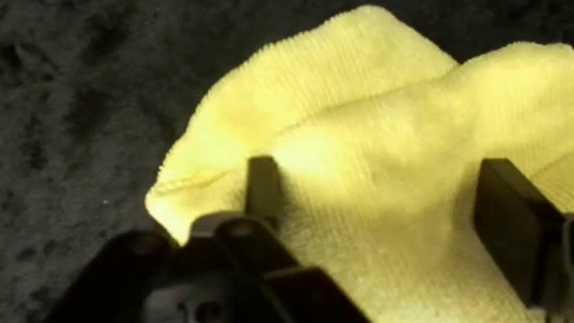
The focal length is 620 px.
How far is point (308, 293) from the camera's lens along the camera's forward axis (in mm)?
98

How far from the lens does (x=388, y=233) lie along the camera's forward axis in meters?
0.154

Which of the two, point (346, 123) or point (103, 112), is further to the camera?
point (103, 112)

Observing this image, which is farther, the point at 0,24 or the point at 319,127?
the point at 0,24

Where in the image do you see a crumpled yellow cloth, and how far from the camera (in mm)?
[390, 127], 154 mm

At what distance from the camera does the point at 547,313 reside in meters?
0.136

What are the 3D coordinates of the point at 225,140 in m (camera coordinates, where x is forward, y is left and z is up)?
(0.163, 0.016, 0.006)

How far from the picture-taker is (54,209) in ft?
0.710

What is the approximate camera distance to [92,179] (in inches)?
8.38

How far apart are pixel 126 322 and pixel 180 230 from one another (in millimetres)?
54

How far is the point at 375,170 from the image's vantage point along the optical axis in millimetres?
153

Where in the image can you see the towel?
[383,164]

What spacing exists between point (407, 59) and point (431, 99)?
0.055ft

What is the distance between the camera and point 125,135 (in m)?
0.207

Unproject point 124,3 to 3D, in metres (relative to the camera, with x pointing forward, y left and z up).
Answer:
(0.192, 0.052, 0.050)

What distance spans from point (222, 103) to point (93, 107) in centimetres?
6.1

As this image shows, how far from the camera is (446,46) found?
0.640 feet

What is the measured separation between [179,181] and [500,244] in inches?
3.23

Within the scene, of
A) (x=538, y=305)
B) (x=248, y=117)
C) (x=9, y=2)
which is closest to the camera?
(x=538, y=305)
